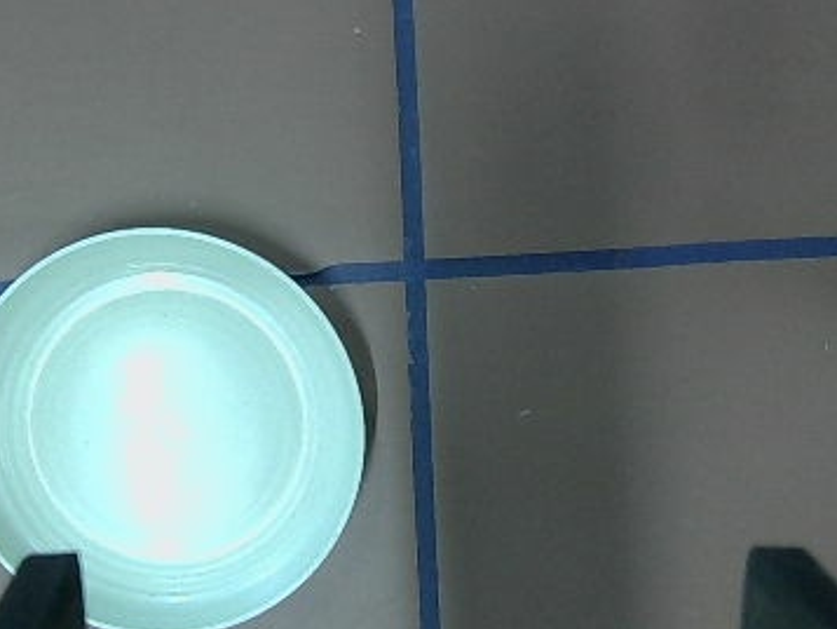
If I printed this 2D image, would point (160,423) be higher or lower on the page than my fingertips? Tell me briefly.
In the 2D image, point (160,423) appears higher than the fingertips.
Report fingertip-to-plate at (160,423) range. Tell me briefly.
Close to 39.2 centimetres.
